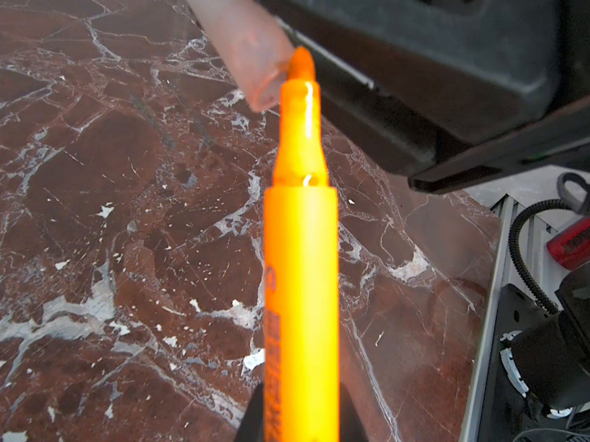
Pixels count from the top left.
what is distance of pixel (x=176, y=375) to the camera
approximately 213 millimetres

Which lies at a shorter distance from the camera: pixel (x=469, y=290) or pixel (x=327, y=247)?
pixel (x=327, y=247)

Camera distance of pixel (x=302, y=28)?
approximately 71 millimetres

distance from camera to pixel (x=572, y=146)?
approximately 76 millimetres

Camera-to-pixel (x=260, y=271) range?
approximately 281 millimetres

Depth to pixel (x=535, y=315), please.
approximately 360 millimetres

